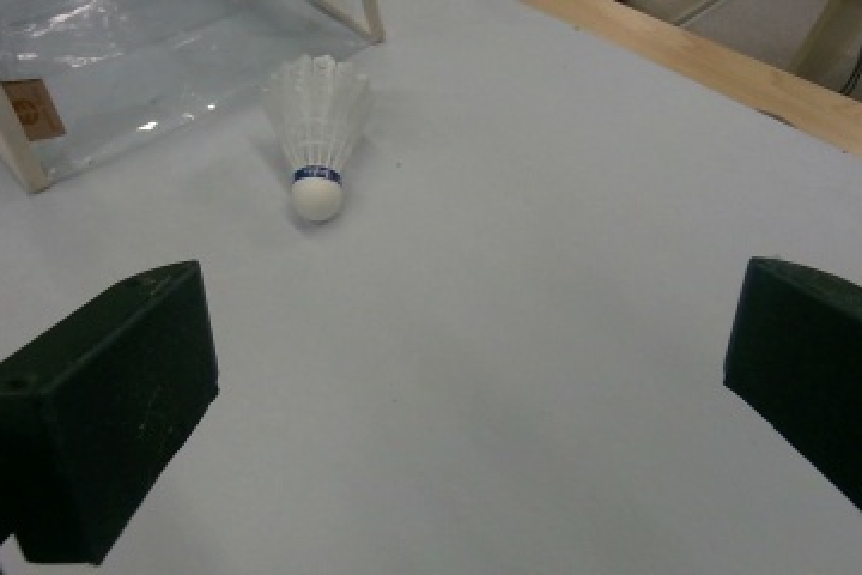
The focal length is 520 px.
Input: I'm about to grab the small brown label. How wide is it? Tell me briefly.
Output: 0.7 in wide.
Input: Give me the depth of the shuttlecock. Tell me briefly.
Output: The shuttlecock sits about 10.6 in away.
